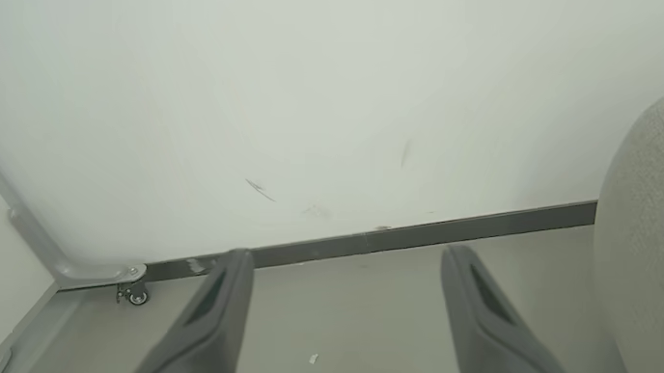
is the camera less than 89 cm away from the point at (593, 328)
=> yes
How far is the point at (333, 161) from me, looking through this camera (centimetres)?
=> 76.8 cm
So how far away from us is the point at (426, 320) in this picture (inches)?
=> 27.1 in
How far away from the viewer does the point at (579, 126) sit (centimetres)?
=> 67.7 cm
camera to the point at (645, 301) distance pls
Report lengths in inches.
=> 14.4 in
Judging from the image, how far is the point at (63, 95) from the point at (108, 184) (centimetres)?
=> 16.7 cm
